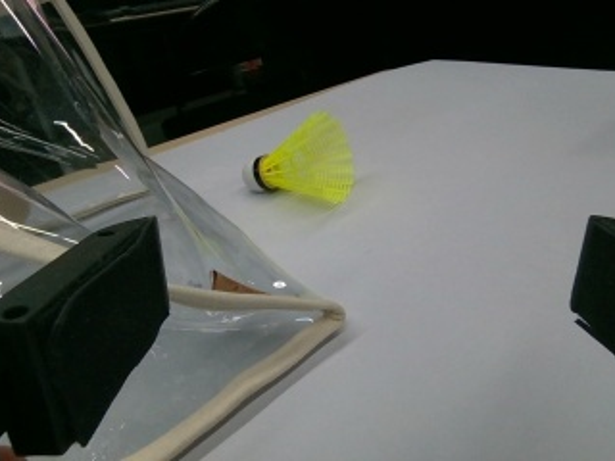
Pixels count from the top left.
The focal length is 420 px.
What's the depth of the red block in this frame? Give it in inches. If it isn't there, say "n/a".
n/a
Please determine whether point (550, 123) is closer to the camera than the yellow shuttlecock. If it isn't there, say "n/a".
nope
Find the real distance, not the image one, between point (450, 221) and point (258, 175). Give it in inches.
Around 5.8 inches, point to point.
